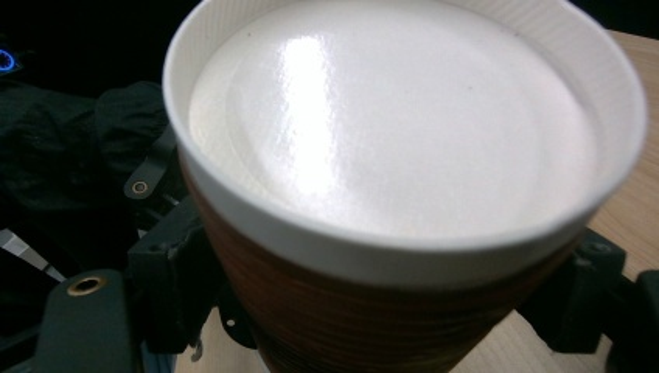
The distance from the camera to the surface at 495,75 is 65 mm.
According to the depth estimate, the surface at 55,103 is 290 mm from the camera.
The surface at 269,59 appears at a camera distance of 65 mm.
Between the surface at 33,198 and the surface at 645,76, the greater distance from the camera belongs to the surface at 645,76.
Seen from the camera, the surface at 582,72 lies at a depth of 62 mm.
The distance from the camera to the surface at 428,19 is 74 mm.
